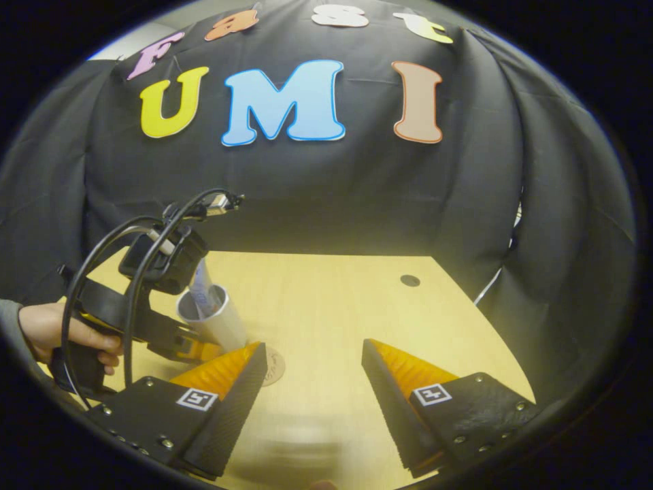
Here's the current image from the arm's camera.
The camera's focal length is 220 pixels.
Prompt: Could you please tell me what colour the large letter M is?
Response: The large letter M is light blue with a darker blue edge.

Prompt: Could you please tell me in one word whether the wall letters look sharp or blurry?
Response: Sharp

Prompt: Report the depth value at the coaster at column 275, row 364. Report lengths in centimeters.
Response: 26.9 cm.

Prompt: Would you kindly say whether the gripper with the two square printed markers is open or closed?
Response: The gripper is open, with its two fingers apart.

